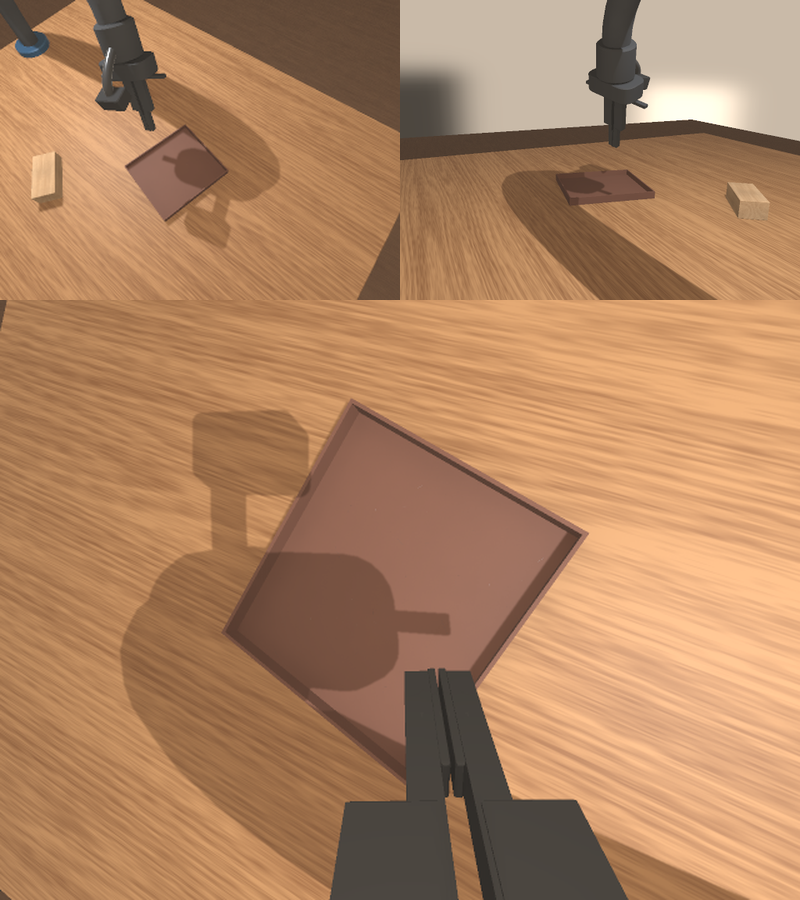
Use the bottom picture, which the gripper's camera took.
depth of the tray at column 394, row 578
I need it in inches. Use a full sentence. In this image, the depth of the tray at column 394, row 578 is roughly 8.5 inches.
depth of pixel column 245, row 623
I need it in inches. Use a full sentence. In this image, the depth of pixel column 245, row 623 is roughly 9.6 inches.
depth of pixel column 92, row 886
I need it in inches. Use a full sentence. In this image, the depth of pixel column 92, row 886 is roughly 11.5 inches.
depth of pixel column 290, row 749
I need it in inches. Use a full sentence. In this image, the depth of pixel column 290, row 749 is roughly 9.5 inches.
